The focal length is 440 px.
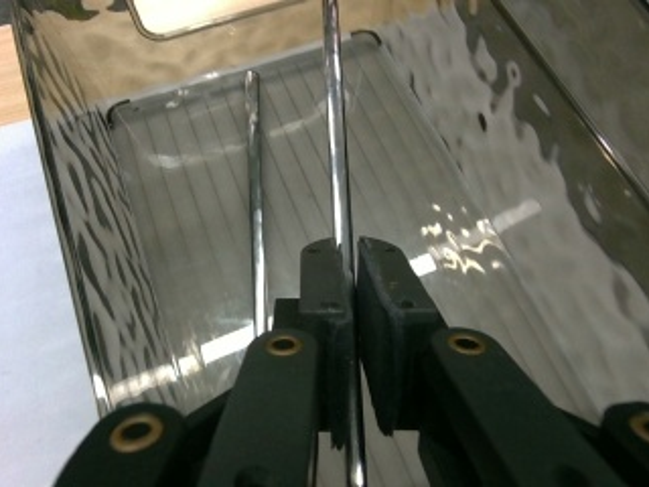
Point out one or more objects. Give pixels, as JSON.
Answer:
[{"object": "thin metal rod", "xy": [335, 130]}]

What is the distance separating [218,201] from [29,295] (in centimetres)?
8.8

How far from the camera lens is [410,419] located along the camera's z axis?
0.08 m

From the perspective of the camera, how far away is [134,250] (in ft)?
0.58

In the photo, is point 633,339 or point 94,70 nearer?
point 633,339

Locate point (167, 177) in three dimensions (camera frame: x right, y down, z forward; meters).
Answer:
(-0.074, -0.031, 0.203)

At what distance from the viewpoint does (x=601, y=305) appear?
0.15m

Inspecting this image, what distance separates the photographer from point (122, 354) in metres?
0.12

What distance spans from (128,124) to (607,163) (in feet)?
0.66

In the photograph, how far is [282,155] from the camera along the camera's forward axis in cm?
21.1

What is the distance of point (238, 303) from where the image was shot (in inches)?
7.18

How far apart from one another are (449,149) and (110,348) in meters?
0.17

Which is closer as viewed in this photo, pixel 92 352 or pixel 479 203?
pixel 92 352

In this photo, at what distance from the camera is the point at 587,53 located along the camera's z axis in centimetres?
17.9

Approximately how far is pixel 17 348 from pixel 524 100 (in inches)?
8.46

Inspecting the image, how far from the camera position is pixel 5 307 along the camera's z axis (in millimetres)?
179

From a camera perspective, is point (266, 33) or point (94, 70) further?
point (266, 33)

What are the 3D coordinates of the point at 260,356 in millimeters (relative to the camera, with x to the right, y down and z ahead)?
(-10, 17, 66)
